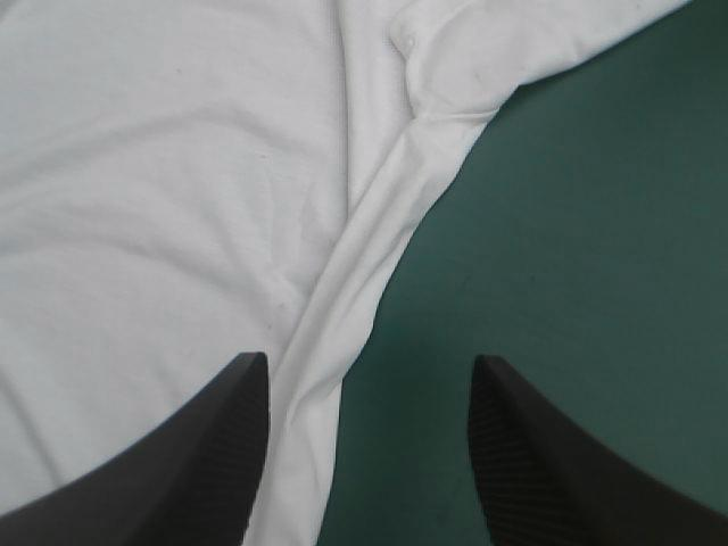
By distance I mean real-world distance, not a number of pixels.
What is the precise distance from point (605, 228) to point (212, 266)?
0.232 meters

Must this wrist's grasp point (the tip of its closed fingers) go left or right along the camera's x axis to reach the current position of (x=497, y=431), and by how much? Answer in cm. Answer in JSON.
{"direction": "right", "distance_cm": 2.3}

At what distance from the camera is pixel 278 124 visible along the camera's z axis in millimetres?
347

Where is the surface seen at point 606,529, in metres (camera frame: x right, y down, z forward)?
(0.027, 0.031, 0.063)

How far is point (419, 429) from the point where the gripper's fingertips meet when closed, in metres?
0.209

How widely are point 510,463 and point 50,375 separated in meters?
0.311

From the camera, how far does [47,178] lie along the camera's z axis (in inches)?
13.67

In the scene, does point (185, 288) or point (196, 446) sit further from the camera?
point (185, 288)

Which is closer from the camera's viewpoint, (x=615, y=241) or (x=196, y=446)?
(x=196, y=446)

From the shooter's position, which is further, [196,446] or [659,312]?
[659,312]

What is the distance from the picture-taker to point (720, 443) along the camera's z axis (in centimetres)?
31.1

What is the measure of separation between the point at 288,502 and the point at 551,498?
257 mm

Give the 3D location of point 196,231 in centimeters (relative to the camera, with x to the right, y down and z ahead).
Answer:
(-10.0, -0.9, 33.7)

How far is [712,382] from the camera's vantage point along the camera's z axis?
1.034 feet

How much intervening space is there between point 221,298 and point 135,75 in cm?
15.2

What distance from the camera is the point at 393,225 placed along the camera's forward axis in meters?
0.326

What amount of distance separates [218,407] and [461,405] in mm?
247

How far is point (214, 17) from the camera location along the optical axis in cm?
35.7

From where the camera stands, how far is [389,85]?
1.141 feet

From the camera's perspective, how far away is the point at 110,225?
1.116 feet

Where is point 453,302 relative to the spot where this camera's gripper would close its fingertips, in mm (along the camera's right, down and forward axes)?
(51, 0, 204)

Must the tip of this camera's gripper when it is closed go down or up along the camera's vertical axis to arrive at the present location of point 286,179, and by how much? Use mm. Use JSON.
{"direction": "up", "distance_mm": 73}

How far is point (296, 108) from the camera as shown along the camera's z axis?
0.348 meters

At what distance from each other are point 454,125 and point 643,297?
14.7 centimetres

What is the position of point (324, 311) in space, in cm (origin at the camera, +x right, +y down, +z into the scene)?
(-2.1, 3.6, 31.7)
